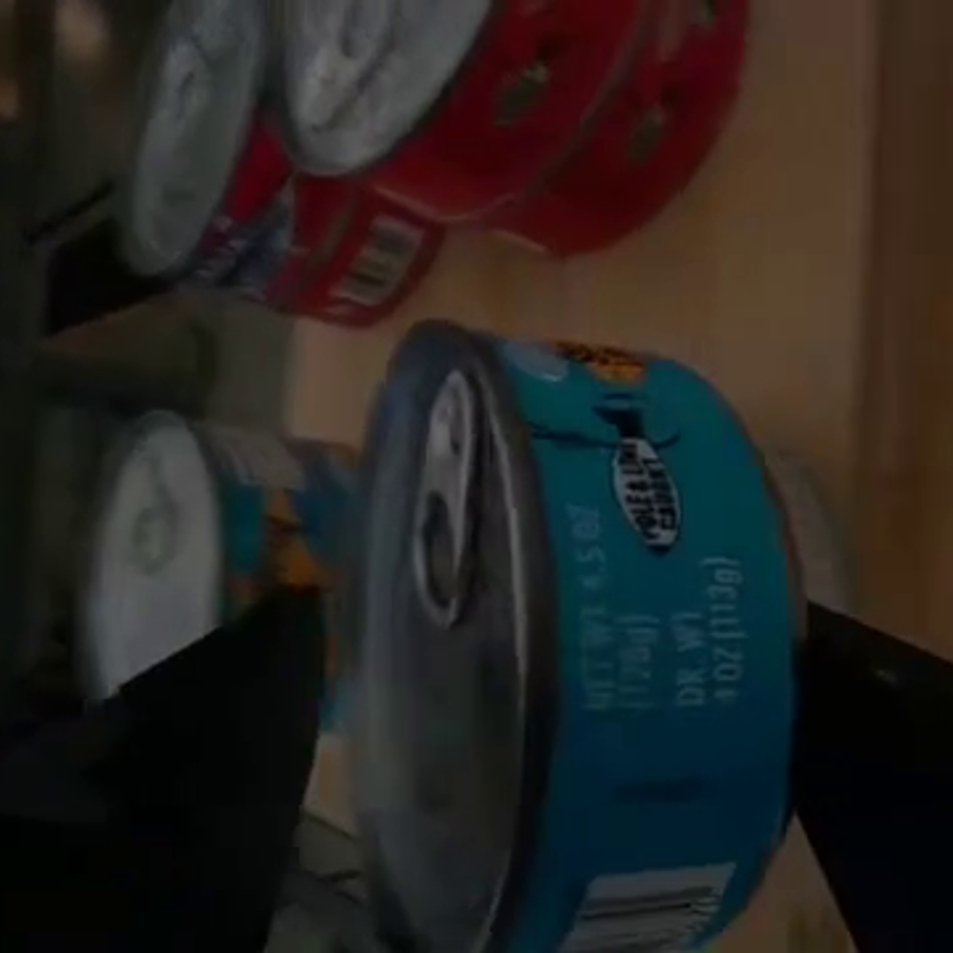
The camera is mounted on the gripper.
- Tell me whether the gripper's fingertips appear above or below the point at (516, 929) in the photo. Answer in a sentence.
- In the photo, the gripper's fingertips are above the point at (516, 929).
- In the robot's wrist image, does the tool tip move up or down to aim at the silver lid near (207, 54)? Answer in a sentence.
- Shift up.
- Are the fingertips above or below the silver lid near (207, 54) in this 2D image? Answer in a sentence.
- The fingertips appear below the silver lid near (207, 54) in the 2D image.
